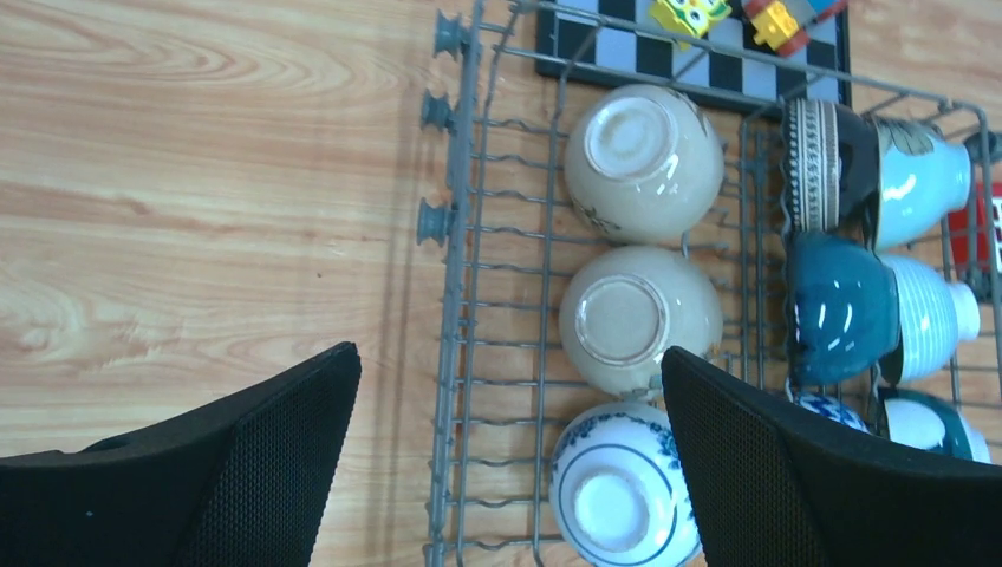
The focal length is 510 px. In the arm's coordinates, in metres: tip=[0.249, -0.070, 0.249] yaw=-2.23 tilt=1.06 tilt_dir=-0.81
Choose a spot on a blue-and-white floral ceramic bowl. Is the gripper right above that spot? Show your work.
Blue-and-white floral ceramic bowl: pixel (620, 504)
Where the gripper would land: (429, 366)
Offset right in the picture ≈ 0.111 m
Offset up in the picture ≈ -0.083 m
Picture right, in the arm's axes = (cos(yaw), sin(yaw)) = (cos(-2.23), sin(-2.23)) = (-0.612, -0.790)
Picture up, in the arm's axes = (-sin(yaw), cos(yaw)) = (0.790, -0.612)
Move = offset right × picture right + offset up × picture up = 0.111 × (-0.612, -0.790) + (-0.083) × (0.790, -0.612) = (-0.134, -0.037) m
Target = tip + move = (0.249, -0.070) + (-0.134, -0.037) = (0.115, -0.107) m
Distance to move = √((-0.134)² + (-0.037)²) = 0.139 m
Lined up (within 0.02 m)? 0.139 ≥ 0.02, so no
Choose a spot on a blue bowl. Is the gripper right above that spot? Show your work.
Blue bowl: pixel (844, 286)
Where the gripper would land: (429, 366)
Offset right in the picture ≈ 0.272 m
Offset up in the picture ≈ 0.057 m
Picture right, in the arm's axes = (cos(yaw), sin(yaw)) = (cos(-2.23), sin(-2.23)) = (-0.612, -0.790)
Picture up, in the arm's axes = (-sin(yaw), cos(yaw)) = (0.790, -0.612)
Move = offset right × picture right + offset up × picture up = 0.272 × (-0.612, -0.790) + 0.057 × (0.790, -0.612) = (-0.121, -0.250) m
Target = tip + move = (0.249, -0.070) + (-0.121, -0.250) = (0.128, -0.320) m
Distance to move = √((-0.121)² + (-0.250)²) = 0.278 m
Lined up (within 0.02 m)? 0.278 ≥ 0.02, so no
